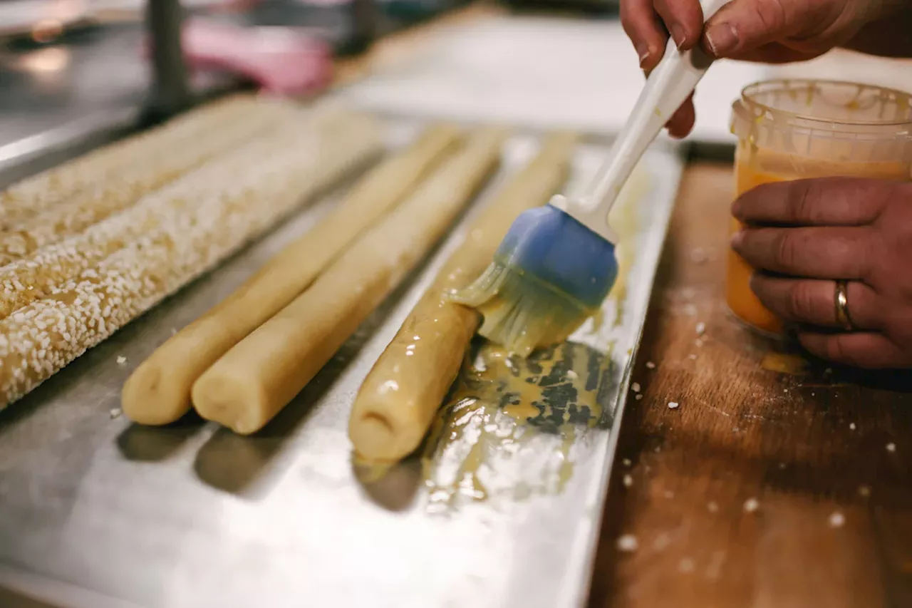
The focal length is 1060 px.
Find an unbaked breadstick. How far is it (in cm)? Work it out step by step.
Pixel: (276, 284)
Edge pixels: (127, 415), (453, 127)
Apparent span = √((453 - 127)² + (415 - 127)²) = 435 px
Actual span ≈ 18.8 cm
Distance from the camera = focal length · actual span / apparent span = 1060 · 18.8 / 435 = 45.8 cm
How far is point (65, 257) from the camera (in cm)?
45.7
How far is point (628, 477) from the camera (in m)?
0.39
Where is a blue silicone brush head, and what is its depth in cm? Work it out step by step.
Pixel: (541, 281)
Edge pixels: (482, 334), (596, 234)
Apparent span = √((596 - 482)² + (334 - 234)²) = 152 px
Actual span ≈ 6.3 cm
Distance from the camera = focal length · actual span / apparent span = 1060 · 6.3 / 152 = 43.9 cm
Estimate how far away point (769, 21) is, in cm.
41.0
